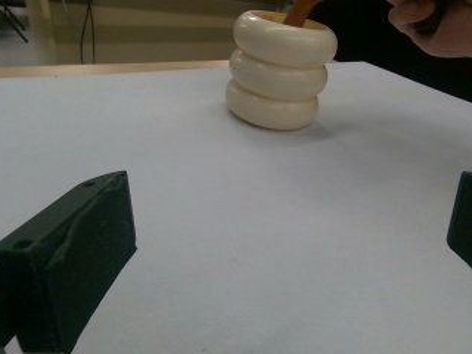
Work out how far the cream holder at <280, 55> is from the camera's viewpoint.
28.8 cm
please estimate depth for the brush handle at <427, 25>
28.7 cm
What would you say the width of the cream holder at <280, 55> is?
9.6 cm
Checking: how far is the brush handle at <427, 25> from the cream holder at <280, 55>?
13.5 cm
